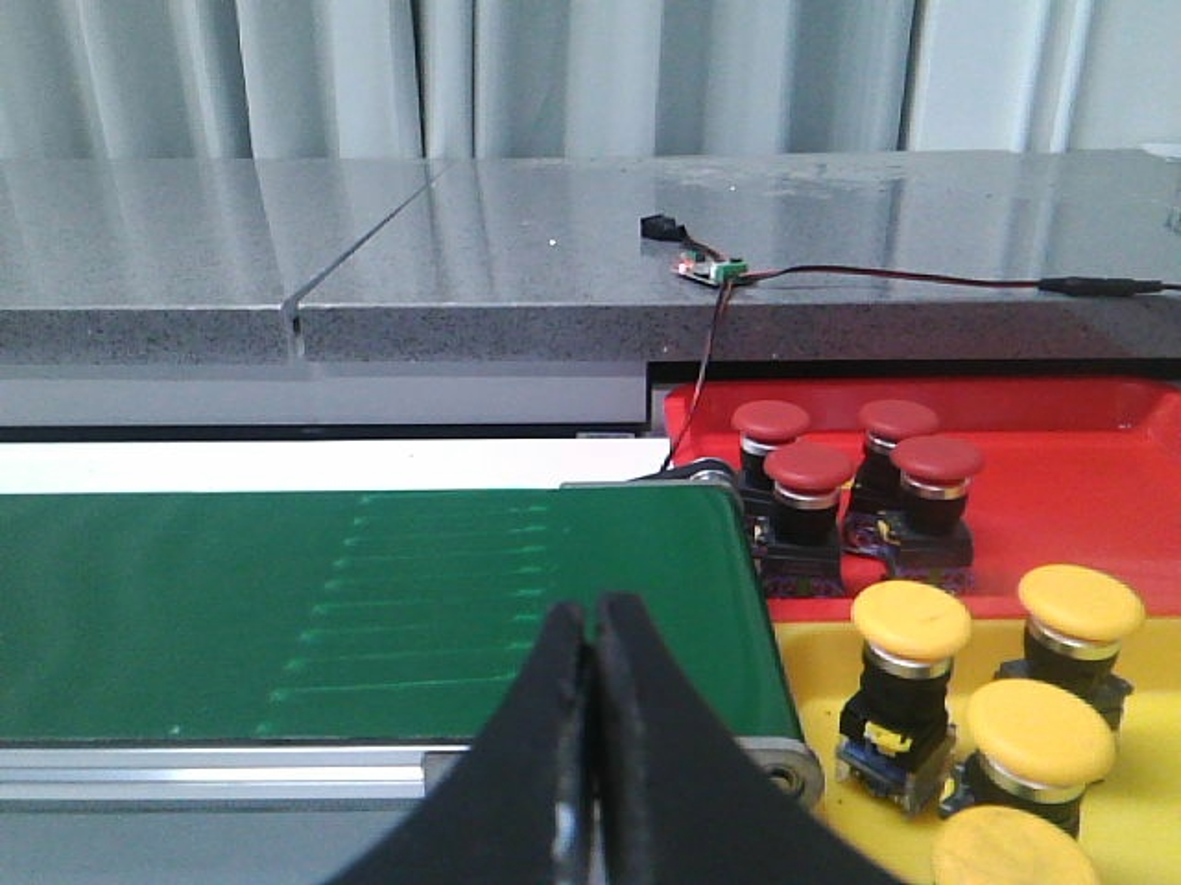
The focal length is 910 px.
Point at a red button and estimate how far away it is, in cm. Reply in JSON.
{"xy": [805, 465], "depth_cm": 39.4}
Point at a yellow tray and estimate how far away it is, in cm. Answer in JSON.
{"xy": [1130, 837], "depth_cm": 30.8}
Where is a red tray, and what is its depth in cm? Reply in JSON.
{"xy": [1080, 480], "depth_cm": 53.2}
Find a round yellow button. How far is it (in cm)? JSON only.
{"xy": [908, 618], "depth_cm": 29.7}
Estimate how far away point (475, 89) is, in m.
1.118
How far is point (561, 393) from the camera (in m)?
0.597
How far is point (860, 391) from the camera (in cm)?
58.3
